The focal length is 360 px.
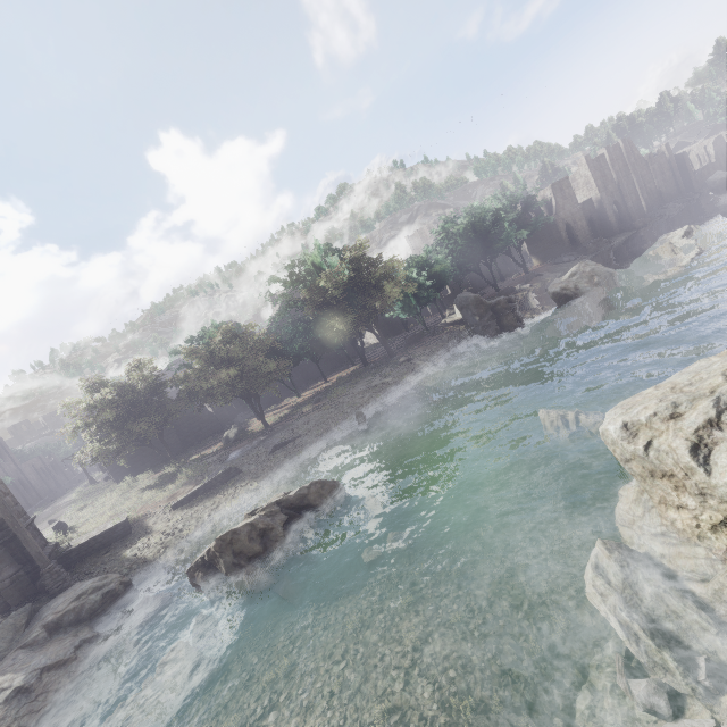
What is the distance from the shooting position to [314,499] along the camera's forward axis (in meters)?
13.7

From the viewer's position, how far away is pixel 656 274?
3062 centimetres

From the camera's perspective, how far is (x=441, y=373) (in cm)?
2686

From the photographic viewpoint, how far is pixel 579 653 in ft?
22.9

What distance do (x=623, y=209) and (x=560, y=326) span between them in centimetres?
4747

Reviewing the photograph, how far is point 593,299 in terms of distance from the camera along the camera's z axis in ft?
85.8

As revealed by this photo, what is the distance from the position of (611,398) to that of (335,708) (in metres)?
14.0

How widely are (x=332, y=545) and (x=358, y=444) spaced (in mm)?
7730

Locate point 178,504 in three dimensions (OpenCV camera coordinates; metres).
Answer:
(-10.04, 7.69, 19.77)

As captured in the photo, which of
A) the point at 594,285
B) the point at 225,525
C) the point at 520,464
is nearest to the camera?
the point at 520,464

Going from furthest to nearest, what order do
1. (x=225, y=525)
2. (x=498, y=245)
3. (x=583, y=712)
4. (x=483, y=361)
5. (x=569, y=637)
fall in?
1. (x=498, y=245)
2. (x=483, y=361)
3. (x=225, y=525)
4. (x=569, y=637)
5. (x=583, y=712)

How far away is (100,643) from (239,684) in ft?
20.4

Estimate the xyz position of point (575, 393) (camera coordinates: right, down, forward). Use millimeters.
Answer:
(9571, 1360, 16422)

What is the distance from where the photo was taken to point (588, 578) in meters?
6.66

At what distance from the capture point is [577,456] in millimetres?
12031

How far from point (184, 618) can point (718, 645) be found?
1461cm

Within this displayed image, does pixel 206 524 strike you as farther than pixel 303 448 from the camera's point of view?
No

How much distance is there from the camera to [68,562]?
56.9 ft

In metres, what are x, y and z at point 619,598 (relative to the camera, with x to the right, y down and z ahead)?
(4.40, 4.03, 6.24)

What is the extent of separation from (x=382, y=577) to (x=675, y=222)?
63.6 metres

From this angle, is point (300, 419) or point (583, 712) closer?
point (583, 712)

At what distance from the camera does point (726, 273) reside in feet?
73.2

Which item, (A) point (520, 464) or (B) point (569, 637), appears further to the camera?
(A) point (520, 464)
